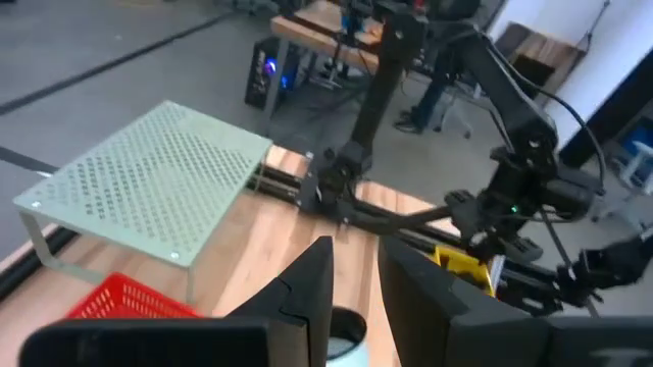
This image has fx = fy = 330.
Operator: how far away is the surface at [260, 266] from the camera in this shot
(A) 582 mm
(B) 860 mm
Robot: A
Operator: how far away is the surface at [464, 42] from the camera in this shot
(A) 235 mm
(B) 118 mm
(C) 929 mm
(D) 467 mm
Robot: D
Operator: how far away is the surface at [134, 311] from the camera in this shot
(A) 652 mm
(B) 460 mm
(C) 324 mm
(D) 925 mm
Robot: B
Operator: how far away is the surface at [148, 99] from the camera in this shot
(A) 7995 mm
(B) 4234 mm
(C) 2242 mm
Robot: C
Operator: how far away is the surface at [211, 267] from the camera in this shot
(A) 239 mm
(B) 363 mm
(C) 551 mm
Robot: C
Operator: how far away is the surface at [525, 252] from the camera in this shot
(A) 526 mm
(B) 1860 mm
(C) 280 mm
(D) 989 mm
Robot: A
